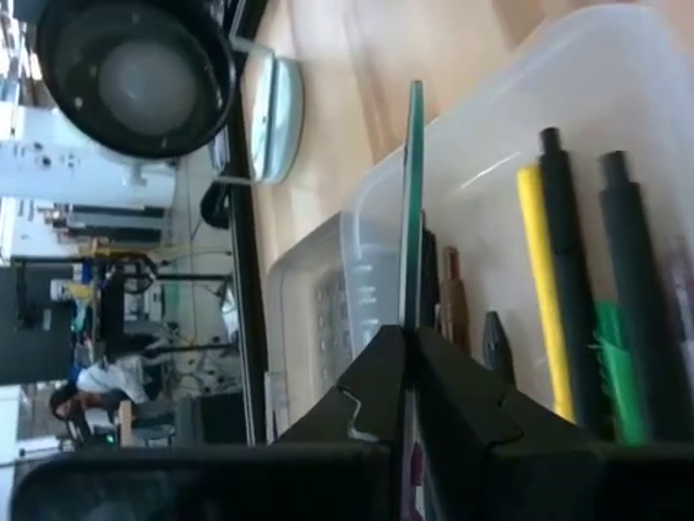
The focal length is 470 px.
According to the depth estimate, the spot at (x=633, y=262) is 4.6 in from the camera.
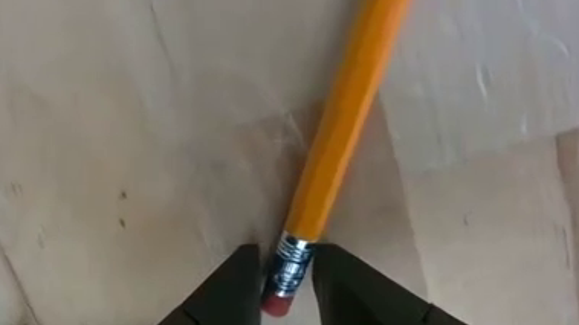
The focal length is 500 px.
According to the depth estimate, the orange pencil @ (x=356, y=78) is 3.7 in from the camera.
